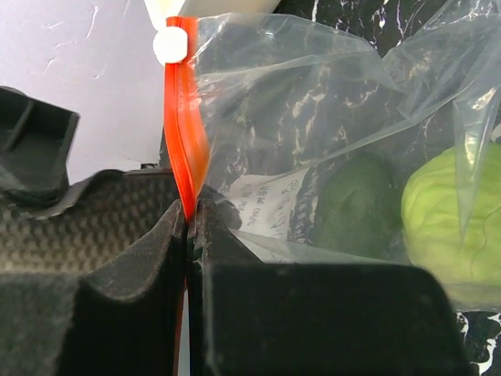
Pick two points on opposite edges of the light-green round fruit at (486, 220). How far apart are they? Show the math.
Real size ≈ 9.9 cm
Endpoints: (486, 156), (486, 308)
Size in the image = 308 − 156 = 152 px
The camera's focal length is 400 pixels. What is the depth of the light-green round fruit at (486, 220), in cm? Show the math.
Distance from the camera = focal length × real size ÷ size in the image = 400 × 9.9 ÷ 152 = 26.1 cm
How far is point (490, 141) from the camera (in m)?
0.278
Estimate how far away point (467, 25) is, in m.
0.309
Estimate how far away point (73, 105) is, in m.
0.723
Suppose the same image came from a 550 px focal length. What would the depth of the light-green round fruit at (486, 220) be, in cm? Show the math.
Distance from the camera = focal length × real size ÷ size in the image = 550 × 9.9 ÷ 152 = 35.8 cm
